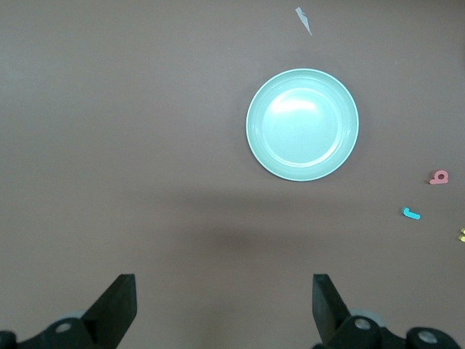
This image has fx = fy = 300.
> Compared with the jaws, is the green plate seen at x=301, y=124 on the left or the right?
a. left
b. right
b.
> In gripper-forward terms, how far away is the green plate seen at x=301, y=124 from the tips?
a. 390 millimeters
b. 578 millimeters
a.
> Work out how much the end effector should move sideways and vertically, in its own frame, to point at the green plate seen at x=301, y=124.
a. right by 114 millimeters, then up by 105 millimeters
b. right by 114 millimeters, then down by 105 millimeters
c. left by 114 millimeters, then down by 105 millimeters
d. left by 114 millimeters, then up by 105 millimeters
a.
